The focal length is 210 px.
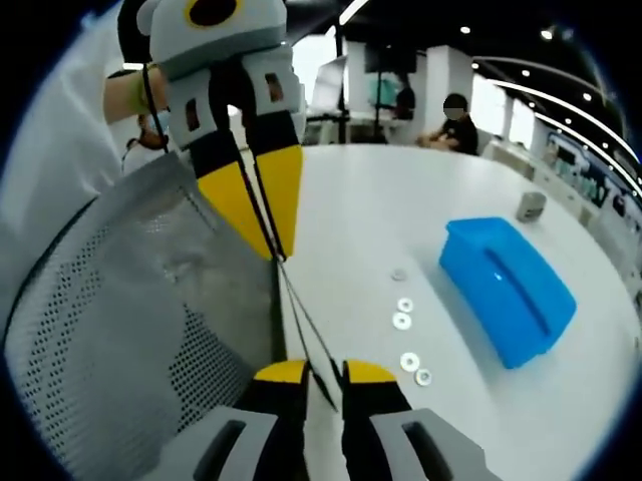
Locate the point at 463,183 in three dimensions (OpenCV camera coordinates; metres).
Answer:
(0.358, -0.185, 0.436)

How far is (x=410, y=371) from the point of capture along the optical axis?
138 millimetres

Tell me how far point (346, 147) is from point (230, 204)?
65.9cm

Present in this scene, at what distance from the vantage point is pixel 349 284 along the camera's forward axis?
0.687 feet

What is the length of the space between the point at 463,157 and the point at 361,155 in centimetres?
50.8

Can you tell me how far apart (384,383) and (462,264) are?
6.51 inches

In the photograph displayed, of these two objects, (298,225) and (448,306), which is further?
(298,225)

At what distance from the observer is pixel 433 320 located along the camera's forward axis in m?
0.17

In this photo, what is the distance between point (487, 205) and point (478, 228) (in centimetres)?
23.1

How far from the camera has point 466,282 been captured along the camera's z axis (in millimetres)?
180

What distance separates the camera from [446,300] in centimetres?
18.8

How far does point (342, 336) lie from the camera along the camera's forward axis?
0.546 ft

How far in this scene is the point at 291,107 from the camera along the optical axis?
0.259ft

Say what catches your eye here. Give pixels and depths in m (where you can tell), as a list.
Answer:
- tweezers (322, 389): 0.133 m
- blue container (507, 286)
- white table (371, 220): 0.294 m

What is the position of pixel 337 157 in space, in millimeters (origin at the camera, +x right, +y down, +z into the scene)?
(37, -269, 537)

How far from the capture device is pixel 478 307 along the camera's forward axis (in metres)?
0.16

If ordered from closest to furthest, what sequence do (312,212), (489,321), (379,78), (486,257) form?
(489,321)
(486,257)
(312,212)
(379,78)

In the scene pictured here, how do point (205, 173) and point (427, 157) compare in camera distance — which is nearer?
point (205, 173)
